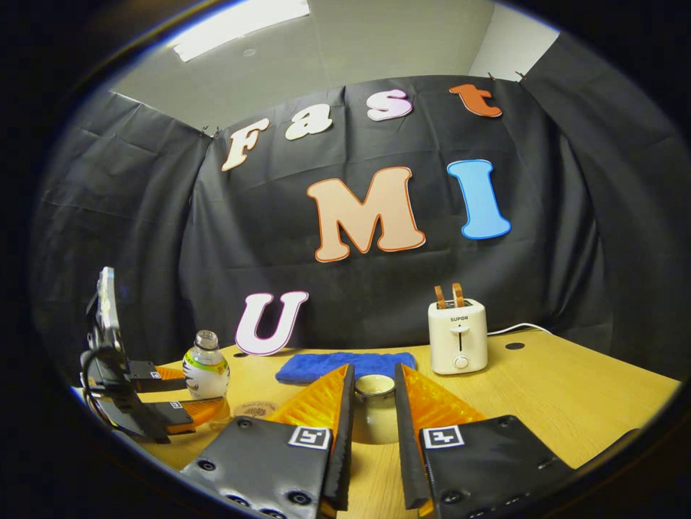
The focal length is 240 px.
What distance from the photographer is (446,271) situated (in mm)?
652

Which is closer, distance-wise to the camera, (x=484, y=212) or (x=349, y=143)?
(x=484, y=212)

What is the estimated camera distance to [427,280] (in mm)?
671

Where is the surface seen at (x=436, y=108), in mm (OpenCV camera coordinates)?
(368, -763, 759)

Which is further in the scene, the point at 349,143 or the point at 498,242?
the point at 349,143

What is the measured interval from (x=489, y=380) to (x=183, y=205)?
140.8cm

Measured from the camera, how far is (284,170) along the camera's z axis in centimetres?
89.7

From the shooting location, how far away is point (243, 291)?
853 mm

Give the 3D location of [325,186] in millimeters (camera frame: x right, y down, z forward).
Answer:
(-79, -304, 816)

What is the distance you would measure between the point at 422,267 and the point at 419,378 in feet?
1.95

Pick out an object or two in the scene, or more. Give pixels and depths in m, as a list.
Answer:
- lid (374, 390): 0.117 m

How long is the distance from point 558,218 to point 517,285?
0.31m

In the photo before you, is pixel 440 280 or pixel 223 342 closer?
pixel 440 280

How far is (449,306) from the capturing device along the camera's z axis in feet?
1.63

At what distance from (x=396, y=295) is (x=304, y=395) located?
62.9 cm

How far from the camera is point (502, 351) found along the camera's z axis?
448 mm

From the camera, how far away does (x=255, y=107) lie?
119.6 centimetres

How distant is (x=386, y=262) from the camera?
2.338 ft
